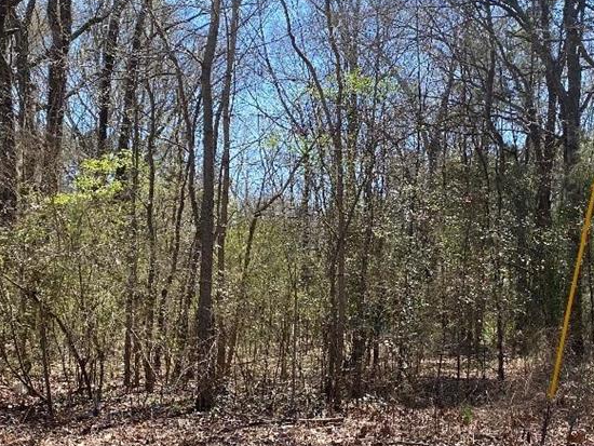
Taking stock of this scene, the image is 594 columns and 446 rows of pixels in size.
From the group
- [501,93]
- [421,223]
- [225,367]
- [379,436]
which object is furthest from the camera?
[501,93]

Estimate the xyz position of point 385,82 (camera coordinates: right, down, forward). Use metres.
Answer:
(1.41, -2.23, 11.51)

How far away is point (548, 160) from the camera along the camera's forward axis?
14938mm

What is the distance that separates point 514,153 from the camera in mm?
17123

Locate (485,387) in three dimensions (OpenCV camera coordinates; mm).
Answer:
(2931, 2563, 10974)

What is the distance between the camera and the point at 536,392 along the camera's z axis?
8.97 metres

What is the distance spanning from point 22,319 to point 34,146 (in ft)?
10.9

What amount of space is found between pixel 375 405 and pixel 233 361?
2367 millimetres

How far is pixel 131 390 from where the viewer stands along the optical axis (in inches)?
443

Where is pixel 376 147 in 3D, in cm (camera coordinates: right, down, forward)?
(129, -122, 1170)

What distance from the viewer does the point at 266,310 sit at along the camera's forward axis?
11515 millimetres

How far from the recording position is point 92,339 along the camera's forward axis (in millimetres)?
10288

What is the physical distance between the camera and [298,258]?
11810 millimetres

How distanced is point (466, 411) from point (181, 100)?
24.1 ft

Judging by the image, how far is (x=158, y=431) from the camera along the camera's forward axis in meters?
8.89

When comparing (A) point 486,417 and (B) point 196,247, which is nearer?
(A) point 486,417

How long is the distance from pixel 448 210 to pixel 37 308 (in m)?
7.61

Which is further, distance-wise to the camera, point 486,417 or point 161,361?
point 161,361

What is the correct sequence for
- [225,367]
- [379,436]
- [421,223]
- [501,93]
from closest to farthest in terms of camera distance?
[379,436] < [225,367] < [421,223] < [501,93]

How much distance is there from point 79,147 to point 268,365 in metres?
5.92

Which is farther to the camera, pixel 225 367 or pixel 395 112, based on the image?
pixel 395 112

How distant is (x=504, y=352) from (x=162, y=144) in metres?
8.33

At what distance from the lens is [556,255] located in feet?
42.0
